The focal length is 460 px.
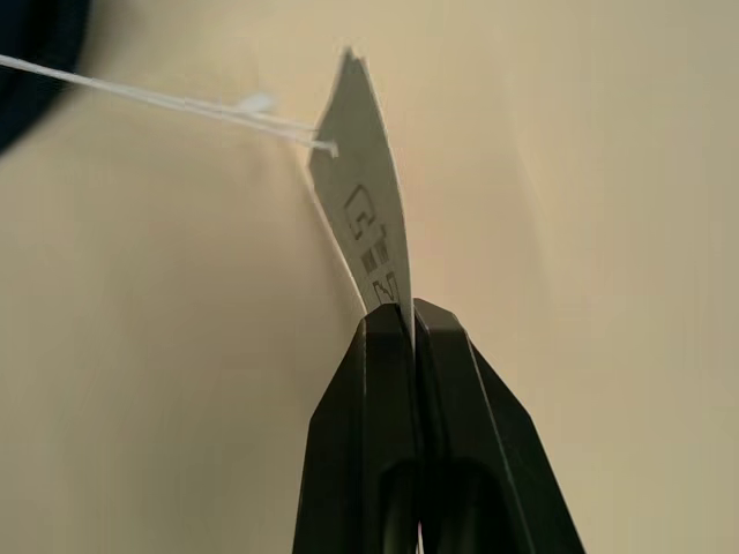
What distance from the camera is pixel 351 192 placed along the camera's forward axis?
0.107 m

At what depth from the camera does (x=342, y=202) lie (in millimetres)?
114

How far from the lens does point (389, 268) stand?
0.303ft

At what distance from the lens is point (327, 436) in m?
0.063

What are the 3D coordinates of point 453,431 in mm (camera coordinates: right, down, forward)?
(12, 20, 60)

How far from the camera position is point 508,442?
0.198 feet

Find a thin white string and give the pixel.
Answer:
[174, 103]

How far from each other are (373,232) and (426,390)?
1.60 inches

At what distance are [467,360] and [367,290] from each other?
0.144 ft

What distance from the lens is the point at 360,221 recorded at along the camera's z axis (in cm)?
10.4

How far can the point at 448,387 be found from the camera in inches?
2.58

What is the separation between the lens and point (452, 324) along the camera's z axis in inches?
3.01

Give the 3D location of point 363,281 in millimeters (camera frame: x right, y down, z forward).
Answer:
(0, 1, 112)
